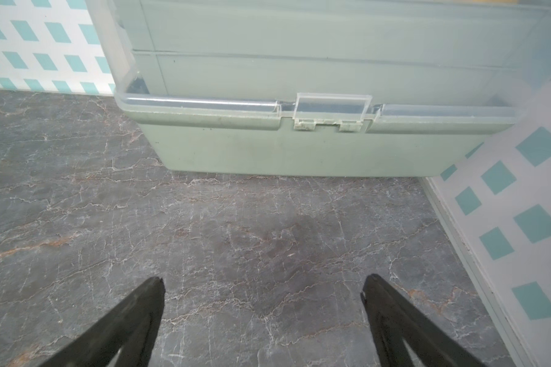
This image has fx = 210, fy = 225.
**Question:** For alignment with the pale green storage box at column 290, row 145, what lateral step should the arm take?
**Answer:** 3.1 centimeters to the right.

**Question:** If the hand keeps moving straight where it points, how far until the fingertips are level with the pale green storage box at column 290, row 145?
**Answer:** 17.0 centimeters.

